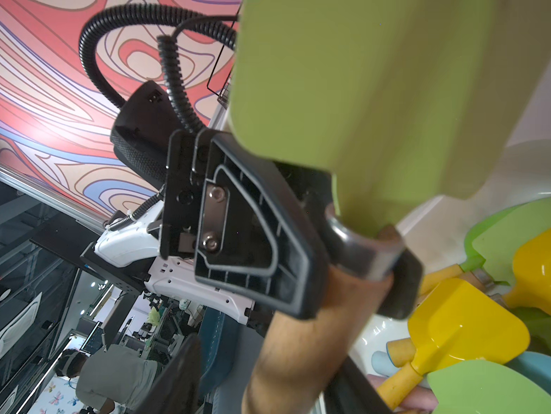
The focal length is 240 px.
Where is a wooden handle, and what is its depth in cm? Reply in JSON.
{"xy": [400, 347], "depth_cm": 26.6}
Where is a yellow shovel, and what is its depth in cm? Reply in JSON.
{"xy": [461, 327], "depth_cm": 22.5}
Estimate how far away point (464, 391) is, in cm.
21.0
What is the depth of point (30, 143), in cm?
62.8
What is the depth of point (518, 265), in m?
0.229
